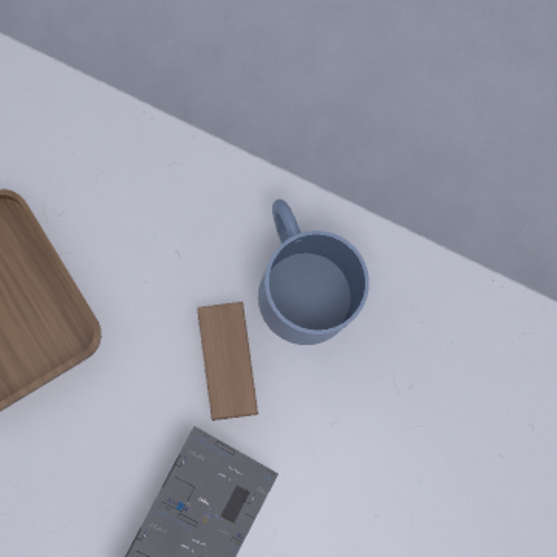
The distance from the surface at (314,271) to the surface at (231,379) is 0.115 meters.
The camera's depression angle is 82 deg.
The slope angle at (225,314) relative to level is 0 deg.
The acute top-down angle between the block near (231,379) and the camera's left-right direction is 82 deg.
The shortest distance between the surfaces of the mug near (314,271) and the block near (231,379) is 0.013 meters.
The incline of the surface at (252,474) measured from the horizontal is 44 deg.
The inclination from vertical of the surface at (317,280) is 90 deg.
